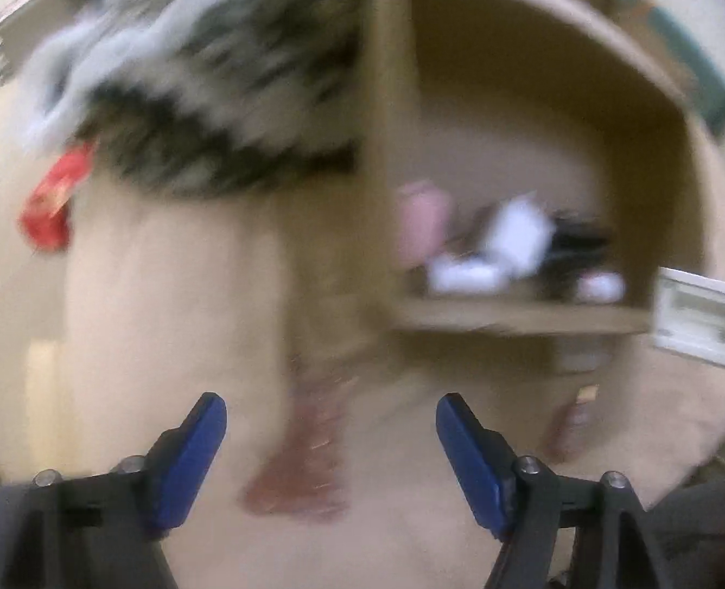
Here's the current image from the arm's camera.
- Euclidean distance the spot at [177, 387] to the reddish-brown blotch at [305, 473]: 9.3 centimeters
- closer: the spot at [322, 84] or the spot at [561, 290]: The spot at [322, 84]
